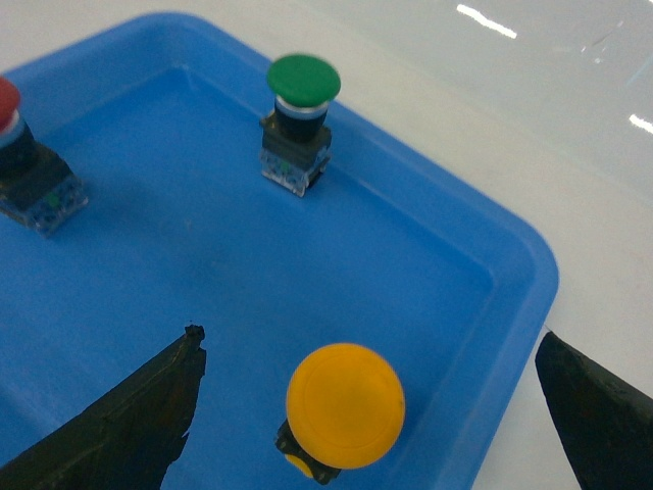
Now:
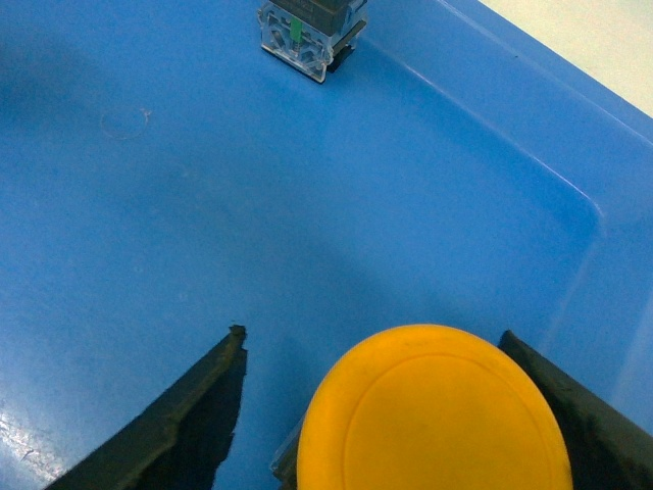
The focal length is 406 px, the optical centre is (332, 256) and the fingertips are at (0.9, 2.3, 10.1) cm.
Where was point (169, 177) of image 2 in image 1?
[203, 264]
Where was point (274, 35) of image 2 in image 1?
[270, 167]
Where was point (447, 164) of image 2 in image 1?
[388, 246]
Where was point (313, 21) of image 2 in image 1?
[295, 164]
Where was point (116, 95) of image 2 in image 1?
[170, 213]
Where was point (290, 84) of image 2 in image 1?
[281, 198]
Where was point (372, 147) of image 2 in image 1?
[337, 237]
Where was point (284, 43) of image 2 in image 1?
[276, 172]
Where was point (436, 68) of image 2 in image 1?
[377, 182]
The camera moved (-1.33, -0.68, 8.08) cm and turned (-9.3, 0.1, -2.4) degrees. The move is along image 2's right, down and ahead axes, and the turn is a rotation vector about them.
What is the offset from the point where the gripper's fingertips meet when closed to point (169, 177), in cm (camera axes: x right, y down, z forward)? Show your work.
In image 1: (203, 264)
Lens distortion: small
Without the rotation = (203, 264) rotated by (9.3, -0.1, 2.4) degrees = (202, 192)
Disparity in x = 202 − 169 = 33 px
Pixels from centre = 202 − 332 = -130 px
Depth = (focal length × move right − pixels from centre × move ahead) / disparity = (406 × (-1.33) − (-130) × 8.08) / 33 = (-539.98 − (-1050.4)) / 33 = 510.42 / 33 = 15.5 cm
Right of the camera = (x − centre x) × depth / focal length = (169 − 332) × 15.5 / 406 = -6.2 cm
Down from the camera = (y − centre y) × depth / focal length = (177 − 256) × 15.5 / 406 = -3.0 cm
From the fingertips = (right, down, depth) − fingertips = (-6.2, -3.0, 15.5) − (0.9, 2.3, 10.1) = (-7.1, -5.3, 5.4) cm
Is that point where the fingertips would close? no
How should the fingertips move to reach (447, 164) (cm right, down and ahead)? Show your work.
In image 1: (388, 246)
Lens distortion: small
Without the rotation = (388, 246) rotated by (9.3, -0.1, 2.4) degrees = (390, 182)
Disparity in x = 390 − 447 = -57 px
Pixels from centre = 390 − 332 = 58 px
Depth = (focal length × move right − pixels from centre × move ahead) / disparity = (406 × (-1.33) − 58 × 8.08) / (-57) = (-539.98 − 468.64) / (-57) = -1008.62 / (-57) = 17.7 cm
Right of the camera = (x − centre x) × depth / focal length = (447 − 332) × 17.7 / 406 = 5.0 cm
Down from the camera = (y − centre y) × depth / focal length = (164 − 256) × 17.7 / 406 = -4.0 cm
From the fingertips = (right, down, depth) − fingertips = (5.0, -4.0, 17.7) − (0.9, 2.3, 10.1) = (4.1, -6.3, 7.6) cm
Is that point where the fingertips would close? no
